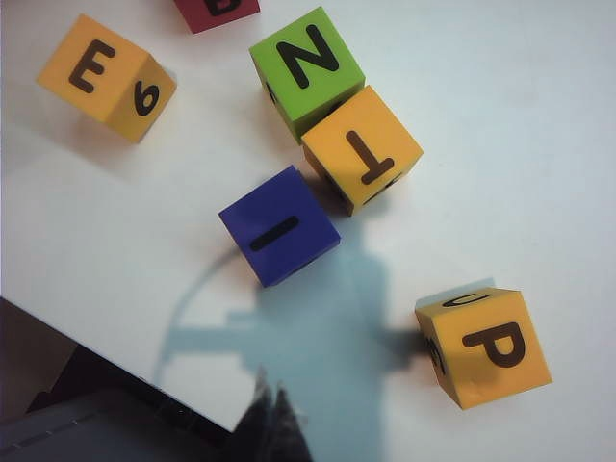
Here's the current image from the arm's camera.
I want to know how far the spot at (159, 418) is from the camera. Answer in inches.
From the lens, the spot at (159, 418) is about 34.3 in away.
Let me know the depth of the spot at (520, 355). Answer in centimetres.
From the viewpoint of this photo, the spot at (520, 355) is 23.3 cm away.
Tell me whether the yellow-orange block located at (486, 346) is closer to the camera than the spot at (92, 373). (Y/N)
Y.
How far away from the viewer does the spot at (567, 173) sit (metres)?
The spot at (567, 173) appears at a camera distance of 0.291 m.
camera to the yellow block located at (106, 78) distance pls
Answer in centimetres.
The range from the camera to the yellow block located at (106, 78) is 25.6 cm.
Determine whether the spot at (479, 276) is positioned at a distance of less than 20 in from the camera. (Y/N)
Y.
